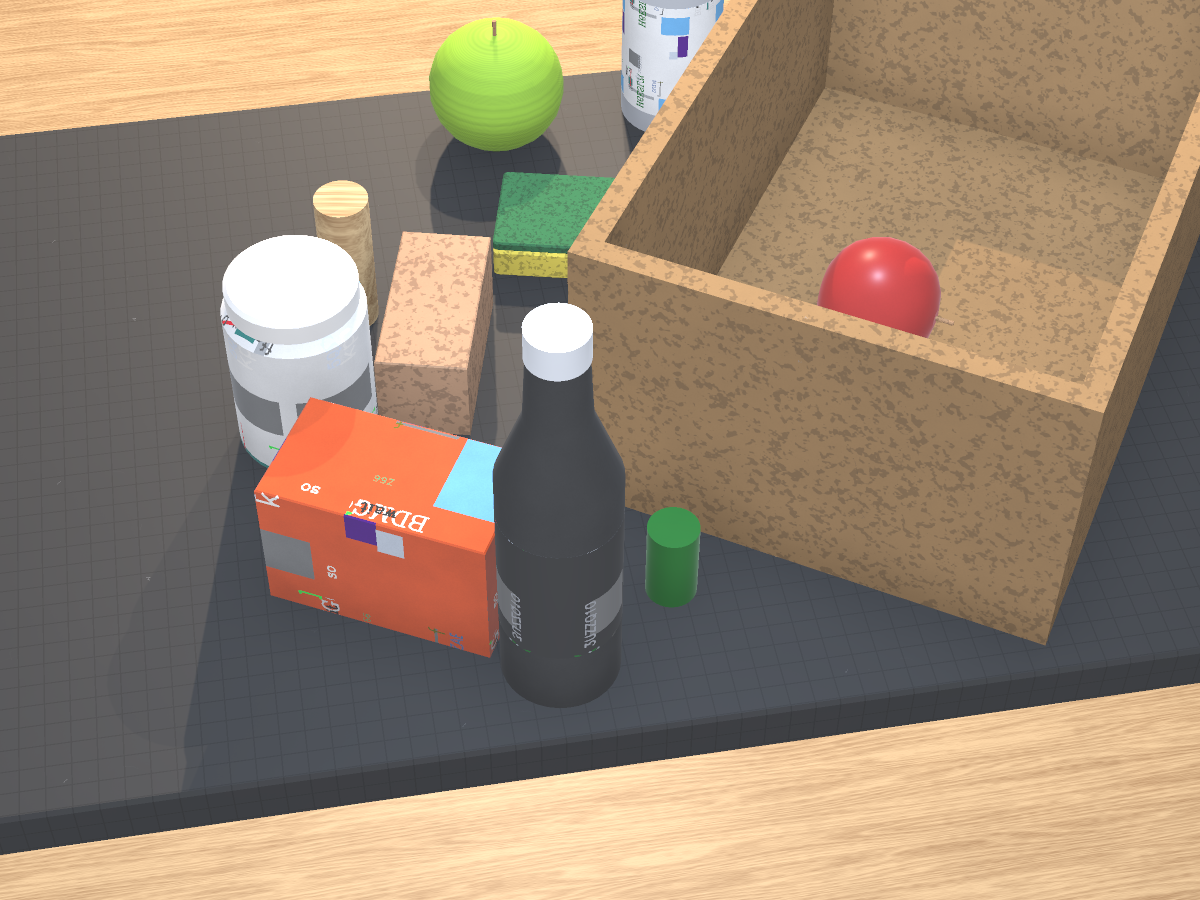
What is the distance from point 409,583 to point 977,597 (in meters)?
0.28

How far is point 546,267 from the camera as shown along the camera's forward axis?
1.30 m

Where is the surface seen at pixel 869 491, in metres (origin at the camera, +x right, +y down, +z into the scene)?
(0.131, 0.020, 1.105)

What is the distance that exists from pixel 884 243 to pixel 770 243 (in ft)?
0.38

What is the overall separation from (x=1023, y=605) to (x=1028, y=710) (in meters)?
0.85

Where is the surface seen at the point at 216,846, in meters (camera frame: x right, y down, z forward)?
(-0.313, 0.323, 1.848)

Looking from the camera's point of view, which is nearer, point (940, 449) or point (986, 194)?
point (940, 449)

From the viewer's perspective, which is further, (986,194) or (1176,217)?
(986,194)

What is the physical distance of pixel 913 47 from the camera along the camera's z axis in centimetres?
137.1

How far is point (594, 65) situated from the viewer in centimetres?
253.1

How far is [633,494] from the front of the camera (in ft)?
3.87

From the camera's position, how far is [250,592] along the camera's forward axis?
115.1 centimetres

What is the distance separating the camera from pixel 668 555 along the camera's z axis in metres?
1.12

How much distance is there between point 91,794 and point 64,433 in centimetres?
23.6

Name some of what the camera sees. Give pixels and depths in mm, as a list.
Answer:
- bottle (559, 523): 1001 mm

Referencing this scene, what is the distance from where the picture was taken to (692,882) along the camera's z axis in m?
1.83

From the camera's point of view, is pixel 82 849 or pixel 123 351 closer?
pixel 123 351

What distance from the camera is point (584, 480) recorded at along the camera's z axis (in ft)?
3.26
